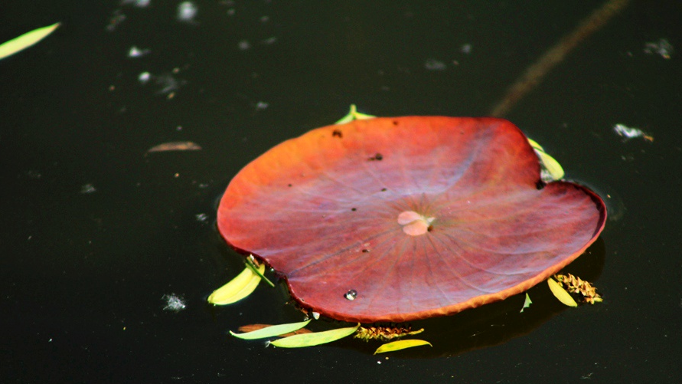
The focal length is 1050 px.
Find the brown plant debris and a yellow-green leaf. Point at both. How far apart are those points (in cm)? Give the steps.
Brown plant debris: at (385, 332), depth ≈ 43.9 cm
Yellow-green leaf: at (314, 338), depth ≈ 43.8 cm
Offset in the image plane ≈ 3.0 cm
Depth offset = 43.9 - 43.8 = 0.1 cm
Straight-line distance = √(offset in the image plane² + depth offset²) = √(3.0² + 0.1²) = 3.0 cm
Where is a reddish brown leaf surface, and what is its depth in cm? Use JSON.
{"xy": [407, 218], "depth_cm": 46.2}
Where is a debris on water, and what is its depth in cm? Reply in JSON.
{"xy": [175, 146], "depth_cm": 53.2}
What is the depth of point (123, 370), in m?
0.436
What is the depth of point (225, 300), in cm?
45.3
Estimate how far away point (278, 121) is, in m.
0.542
